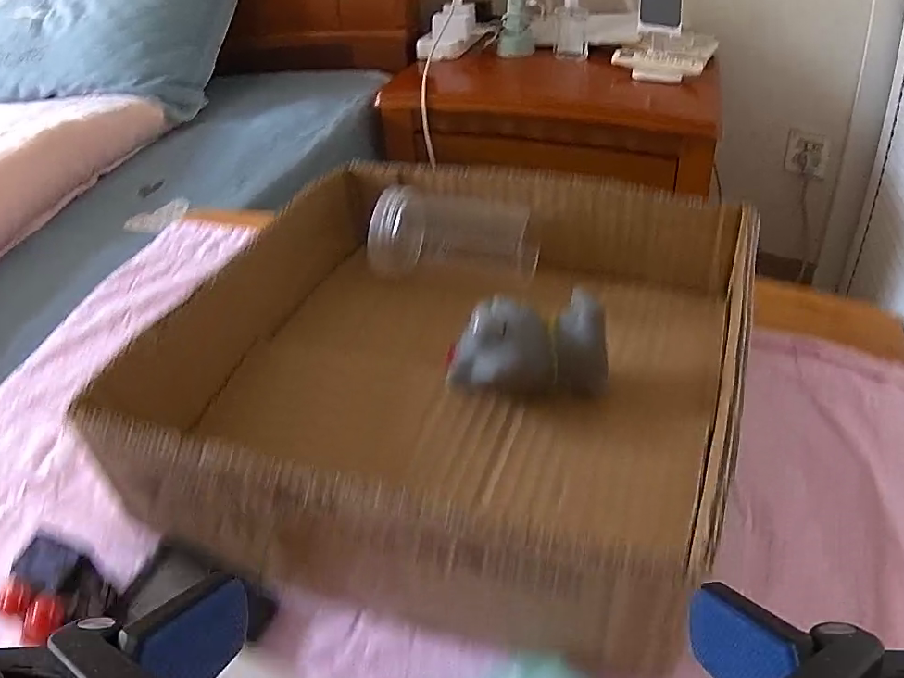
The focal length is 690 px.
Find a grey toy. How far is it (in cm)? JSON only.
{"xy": [506, 351], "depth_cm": 29.4}
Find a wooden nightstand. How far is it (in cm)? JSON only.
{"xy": [537, 112], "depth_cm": 84.5}
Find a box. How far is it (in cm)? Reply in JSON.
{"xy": [285, 426], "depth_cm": 32.5}
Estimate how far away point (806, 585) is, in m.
0.262
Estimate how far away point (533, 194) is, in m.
0.381
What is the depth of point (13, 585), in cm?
24.9
